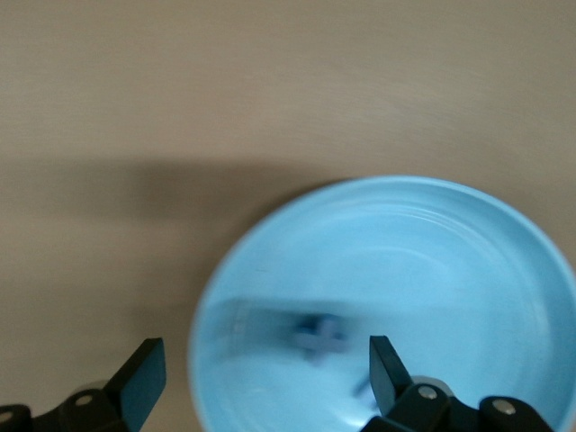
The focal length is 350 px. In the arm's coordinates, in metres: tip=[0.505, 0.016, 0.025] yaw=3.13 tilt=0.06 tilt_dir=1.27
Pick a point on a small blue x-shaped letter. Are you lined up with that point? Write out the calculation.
Small blue x-shaped letter: at (319, 334)
Spot straight below the gripper: (270, 318)
Offset right in the picture ~ 0.026 m
Offset up in the picture ~ -0.009 m
Picture right, in the arm's axes = (cos(yaw), sin(yaw)) = (cos(3.13), sin(3.13)) = (-1.000, 0.012)
Picture up, in the arm's axes = (-sin(yaw), cos(yaw)) = (-0.012, -1.000)
Move = offset right * picture right + offset up * picture up = 0.026 * (-1.000, 0.012) + (-0.009) * (-0.012, -1.000) = (-0.026, 0.009) m
Target = tip + move = (0.505, 0.016) + (-0.026, 0.009) = (0.479, 0.025) m
Distance to move = sqrt((-0.026)**2 + 0.009**2) = 0.028 m
Lined up (within 0.02 m)? 0.028 >= 0.02, so no
